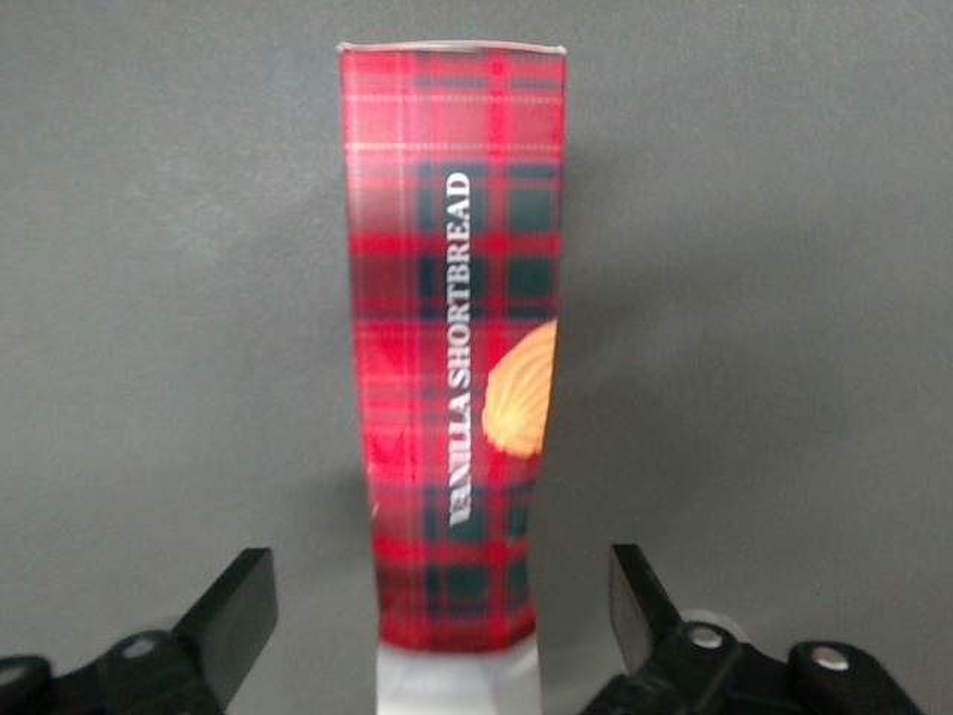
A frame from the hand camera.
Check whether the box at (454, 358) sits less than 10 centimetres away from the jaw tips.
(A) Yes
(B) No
(A)
